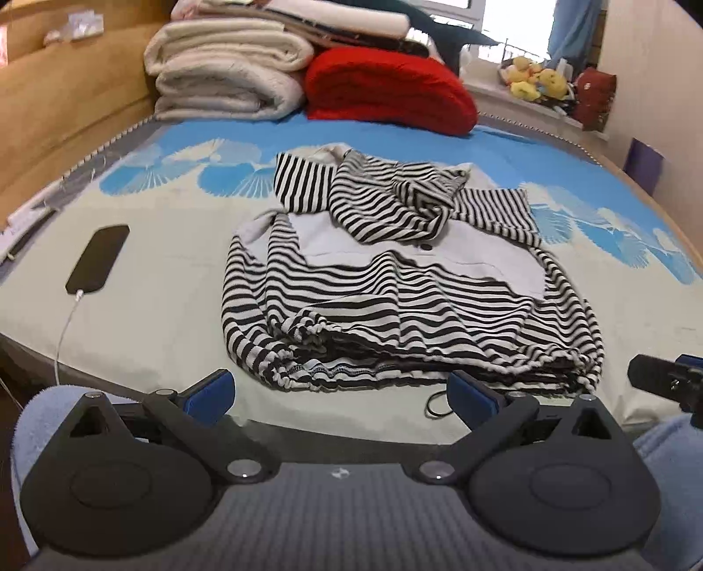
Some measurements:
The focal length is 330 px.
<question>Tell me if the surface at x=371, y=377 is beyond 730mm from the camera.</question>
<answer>no</answer>
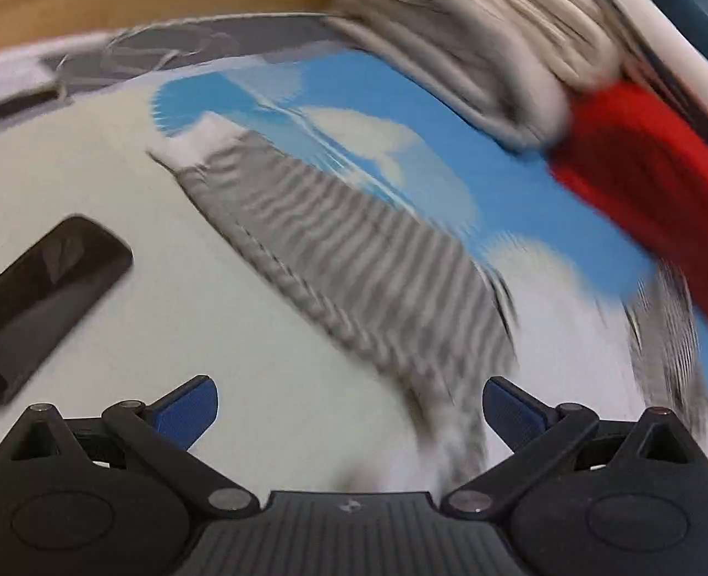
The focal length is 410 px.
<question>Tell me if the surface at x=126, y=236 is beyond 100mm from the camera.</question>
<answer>yes</answer>
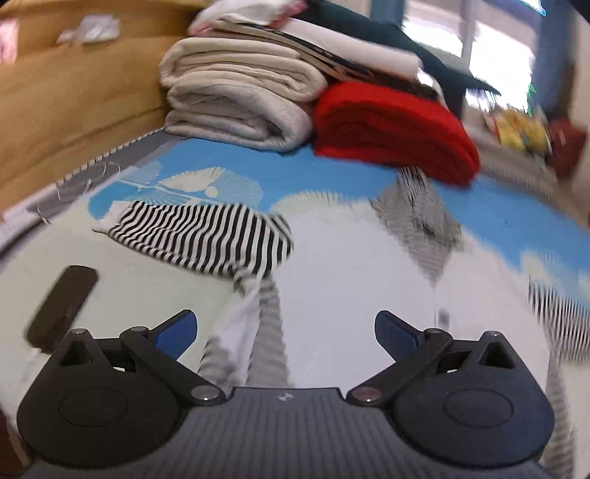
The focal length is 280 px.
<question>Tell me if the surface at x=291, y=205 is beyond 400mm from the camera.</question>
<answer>yes</answer>
